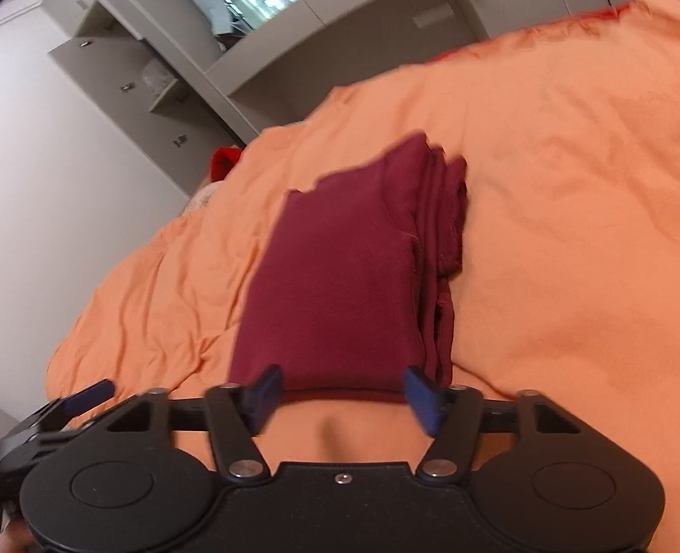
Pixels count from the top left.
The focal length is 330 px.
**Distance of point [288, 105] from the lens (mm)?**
~2050 mm

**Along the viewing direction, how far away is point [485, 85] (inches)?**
~13.6 in

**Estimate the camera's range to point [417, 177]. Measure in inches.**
~10.0 in

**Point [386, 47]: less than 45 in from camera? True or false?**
false

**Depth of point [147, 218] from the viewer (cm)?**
~165.6 cm

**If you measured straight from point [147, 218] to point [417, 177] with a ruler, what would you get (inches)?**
~72.5 in

